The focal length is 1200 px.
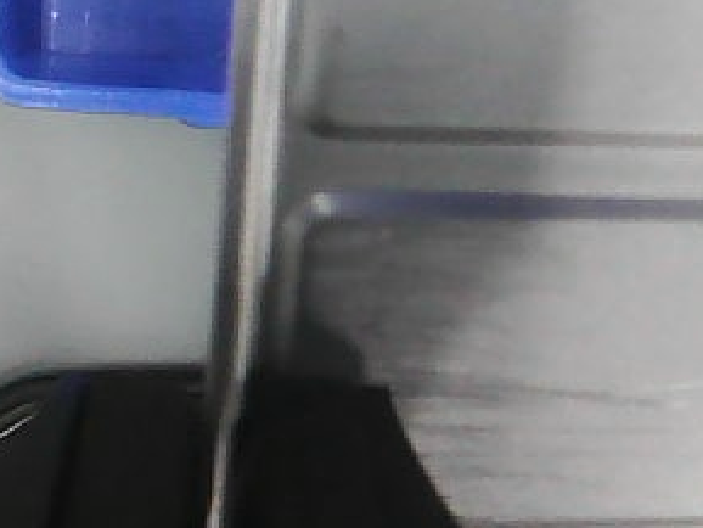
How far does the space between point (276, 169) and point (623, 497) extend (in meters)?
0.059

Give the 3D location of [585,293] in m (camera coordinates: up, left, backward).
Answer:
(-0.003, -0.025, -0.138)

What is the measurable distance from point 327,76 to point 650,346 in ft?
0.163

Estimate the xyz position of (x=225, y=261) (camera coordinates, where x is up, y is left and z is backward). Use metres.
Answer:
(0.000, 0.013, -0.124)

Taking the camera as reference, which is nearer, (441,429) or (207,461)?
(207,461)

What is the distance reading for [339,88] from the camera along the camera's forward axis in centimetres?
12.3

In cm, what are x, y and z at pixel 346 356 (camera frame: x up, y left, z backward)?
(-1.0, 0.1, -13.3)

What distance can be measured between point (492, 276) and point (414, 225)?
0.43 inches

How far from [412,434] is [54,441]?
0.050 m

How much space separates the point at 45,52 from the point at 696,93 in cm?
68.9

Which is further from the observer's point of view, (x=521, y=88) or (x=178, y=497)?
(x=521, y=88)

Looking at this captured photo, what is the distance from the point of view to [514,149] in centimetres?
13.0

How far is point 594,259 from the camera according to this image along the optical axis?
137mm

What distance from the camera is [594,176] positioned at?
0.438ft

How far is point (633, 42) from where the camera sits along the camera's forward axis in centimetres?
13.0

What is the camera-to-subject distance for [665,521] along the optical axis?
5.97 inches

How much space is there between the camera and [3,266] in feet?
3.123

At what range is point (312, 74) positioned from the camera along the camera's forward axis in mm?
122

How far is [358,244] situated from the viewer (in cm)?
12.9

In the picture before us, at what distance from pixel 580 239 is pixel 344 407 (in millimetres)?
39
